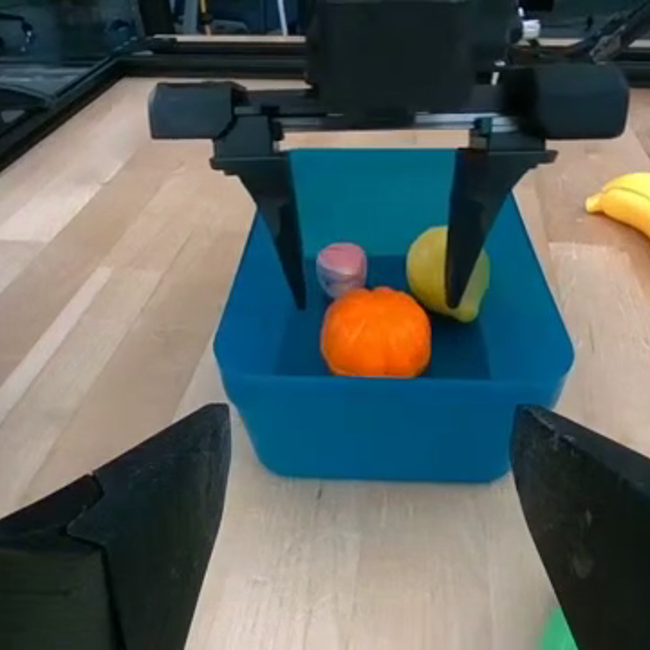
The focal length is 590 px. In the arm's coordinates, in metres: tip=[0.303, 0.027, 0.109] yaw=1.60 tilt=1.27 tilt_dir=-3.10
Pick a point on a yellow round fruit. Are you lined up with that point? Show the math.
Yellow round fruit: pixel (432, 271)
Spot straight below the gripper: below the image
Offset right in the image ≈ 0.043 m
Offset up in the image ≈ 0.184 m
Image right, in the arm's axes = (cos(yaw), sin(yaw)) = (cos(1.60), sin(1.60)) = (-0.029, 1.000)
Image up, in the arm's axes = (-sin(yaw), cos(yaw)) = (-1.000, -0.029)
Move = offset right · image right + offset up · image up = 0.043 · (-0.029, 1.000) + 0.184 · (-1.000, -0.029) = (-0.185, 0.038) m
New position = tip + move = (0.303, 0.027) + (-0.185, 0.038) = (0.118, 0.065) m
Length of the move = √((-0.185)² + 0.038²) = 0.189 m
Lined up (within 0.02 m)? 0.189 ≥ 0.02, so no
